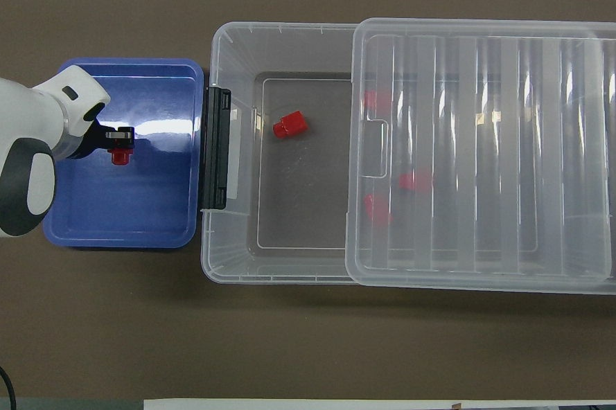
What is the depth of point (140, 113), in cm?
86.2
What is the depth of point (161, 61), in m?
0.850
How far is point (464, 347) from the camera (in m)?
0.818
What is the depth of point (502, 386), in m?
0.813
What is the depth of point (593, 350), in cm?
81.7
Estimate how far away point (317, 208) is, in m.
0.846
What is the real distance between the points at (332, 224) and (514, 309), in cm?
35.0
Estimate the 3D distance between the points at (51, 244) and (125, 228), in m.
0.126
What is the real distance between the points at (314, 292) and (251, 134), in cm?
30.6
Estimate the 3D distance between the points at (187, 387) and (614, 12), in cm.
102.2
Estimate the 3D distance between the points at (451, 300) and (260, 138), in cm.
44.6
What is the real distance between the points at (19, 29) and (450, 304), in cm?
94.1
